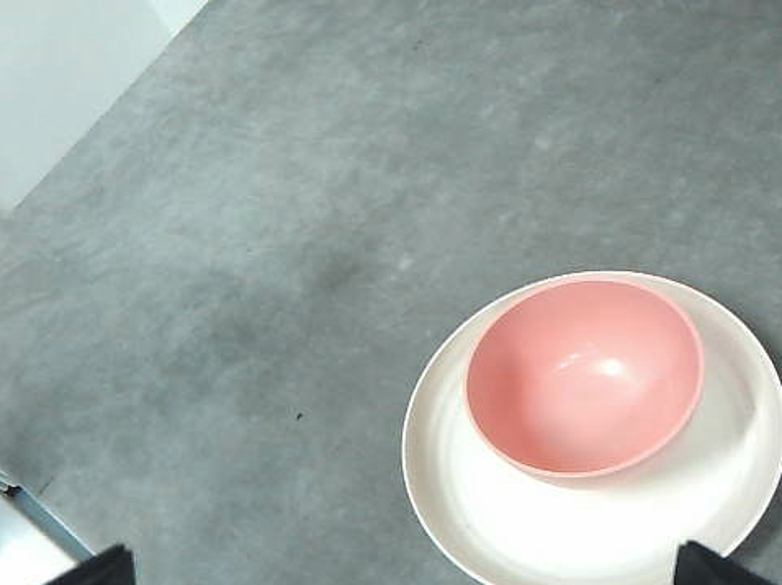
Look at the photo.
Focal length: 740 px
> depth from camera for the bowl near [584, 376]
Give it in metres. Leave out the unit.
0.431
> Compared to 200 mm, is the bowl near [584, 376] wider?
No.
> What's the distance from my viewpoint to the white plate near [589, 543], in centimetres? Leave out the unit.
38.4
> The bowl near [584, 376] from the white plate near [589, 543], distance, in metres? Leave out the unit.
0.100
